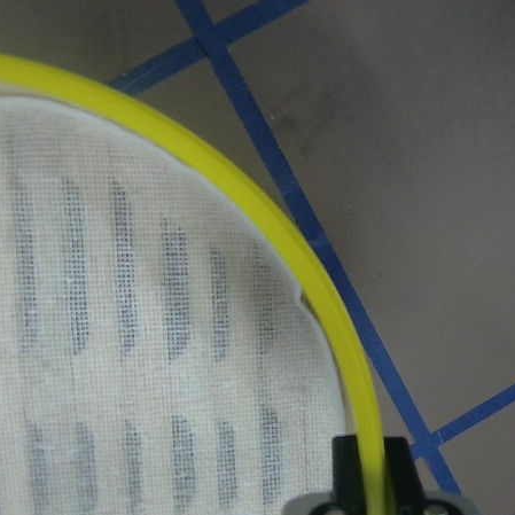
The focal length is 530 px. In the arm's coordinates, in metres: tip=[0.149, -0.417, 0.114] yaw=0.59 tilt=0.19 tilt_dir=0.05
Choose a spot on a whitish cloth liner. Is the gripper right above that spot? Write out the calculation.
Whitish cloth liner: at (110, 344)
Spot straight below the gripper: (315, 345)
Error right in the picture ≈ -0.078 m
Error up in the picture ≈ 0.035 m
Picture right, in the arm's axes = (cos(yaw), sin(yaw)) = (cos(0.59), sin(0.59)) = (0.831, 0.556)
Picture up, in the arm's axes = (-sin(yaw), cos(yaw)) = (-0.556, 0.831)
Move = error right * picture right + error up * picture up = -0.078 * (0.831, 0.556) + 0.035 * (-0.556, 0.831) = (-0.084, -0.014) m
Target = tip + move = (0.149, -0.417) + (-0.084, -0.014) = (0.065, -0.431) m
Length of the move = sqrt((-0.084)^2 + (-0.014)^2) = 0.085 m
Lined up (within 0.02 m)? 0.085 >= 0.02, so no
